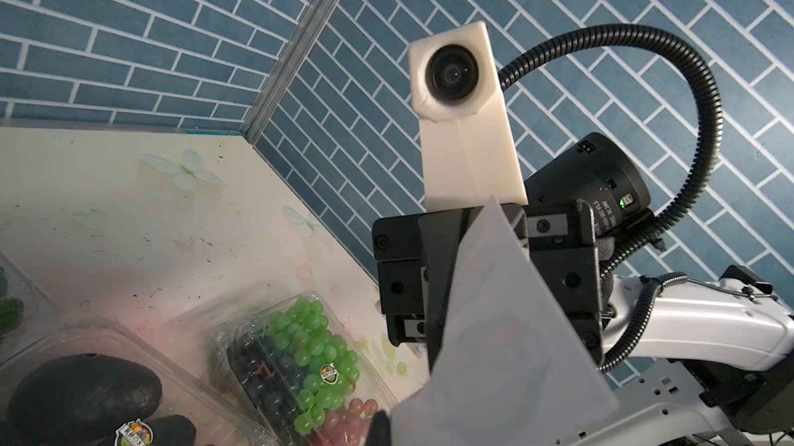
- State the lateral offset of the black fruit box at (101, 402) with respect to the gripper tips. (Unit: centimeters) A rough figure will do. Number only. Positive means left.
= +21
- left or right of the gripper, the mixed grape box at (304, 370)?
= left
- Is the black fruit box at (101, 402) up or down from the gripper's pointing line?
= down
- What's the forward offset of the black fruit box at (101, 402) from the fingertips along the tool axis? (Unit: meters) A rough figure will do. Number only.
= 0.10
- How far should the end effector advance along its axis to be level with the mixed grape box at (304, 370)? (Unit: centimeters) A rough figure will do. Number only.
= 19
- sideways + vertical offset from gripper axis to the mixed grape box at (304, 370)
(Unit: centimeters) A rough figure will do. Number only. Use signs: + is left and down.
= +9, +21
